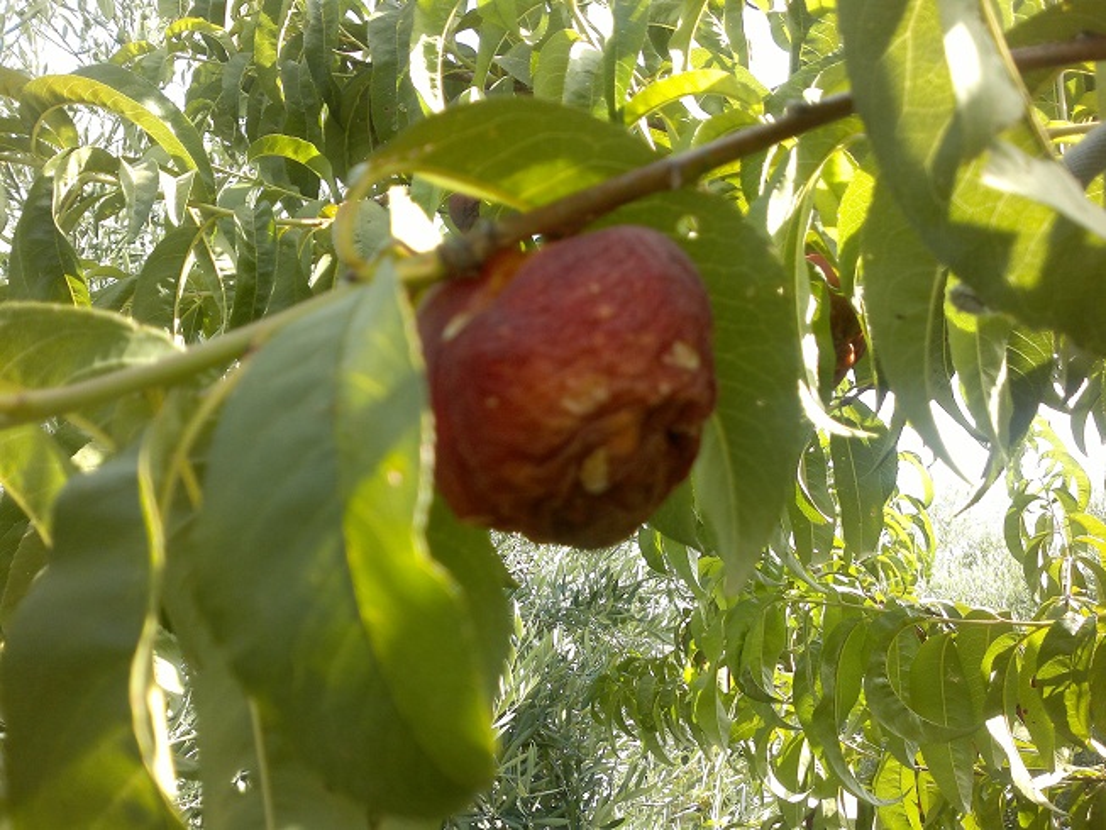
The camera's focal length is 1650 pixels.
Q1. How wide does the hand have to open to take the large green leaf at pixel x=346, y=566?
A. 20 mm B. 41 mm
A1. B. 41 mm

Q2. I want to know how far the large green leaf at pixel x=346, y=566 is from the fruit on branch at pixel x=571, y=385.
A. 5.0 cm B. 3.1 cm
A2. A. 5.0 cm

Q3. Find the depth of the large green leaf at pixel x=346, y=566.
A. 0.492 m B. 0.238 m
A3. B. 0.238 m

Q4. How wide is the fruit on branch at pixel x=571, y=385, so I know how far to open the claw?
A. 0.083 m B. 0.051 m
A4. B. 0.051 m

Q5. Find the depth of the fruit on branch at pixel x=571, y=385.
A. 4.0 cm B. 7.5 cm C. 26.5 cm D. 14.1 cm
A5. C. 26.5 cm

